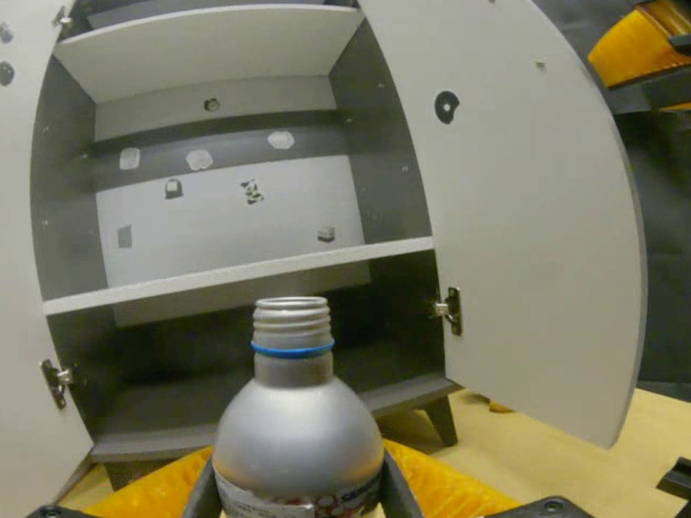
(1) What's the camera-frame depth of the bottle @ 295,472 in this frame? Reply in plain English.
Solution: Maybe 7.6cm.
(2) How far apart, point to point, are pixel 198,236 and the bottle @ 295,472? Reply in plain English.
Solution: Roughly 54.9cm in a straight line.
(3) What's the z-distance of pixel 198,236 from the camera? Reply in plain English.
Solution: Estimated at 55.7cm.
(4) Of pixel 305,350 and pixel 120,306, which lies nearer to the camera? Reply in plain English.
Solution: Pixel 305,350 is closest.
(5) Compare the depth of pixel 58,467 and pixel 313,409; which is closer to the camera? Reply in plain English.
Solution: Should be pixel 313,409.
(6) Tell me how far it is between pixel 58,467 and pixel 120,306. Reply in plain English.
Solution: About 34.9cm, straight-line.
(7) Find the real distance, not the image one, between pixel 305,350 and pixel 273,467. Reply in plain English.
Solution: About 4.0cm, straight-line.
